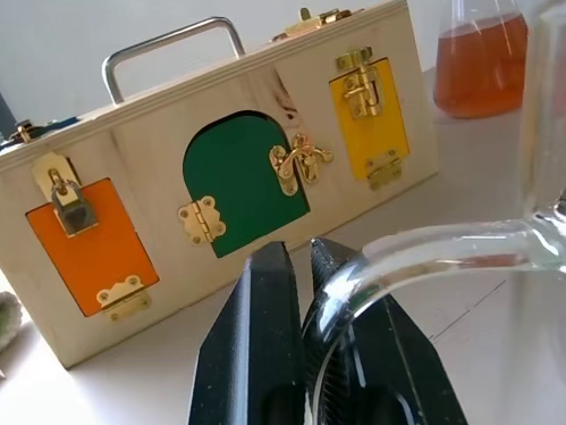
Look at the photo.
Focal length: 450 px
Between the wooden latch box at pixel (219, 218) and pixel (37, 208), the one closer to the camera is pixel (37, 208).
In the real scene, pixel (362, 367) and pixel (208, 227) are separated by 0.22 m, point to point.
Pixel (270, 186) is at a depth of 0.29 m.
As for pixel (0, 96) and pixel (208, 227), the farther away is pixel (0, 96).
Between pixel (220, 257) and pixel (362, 367), the nearer to the camera turns out to be pixel (362, 367).
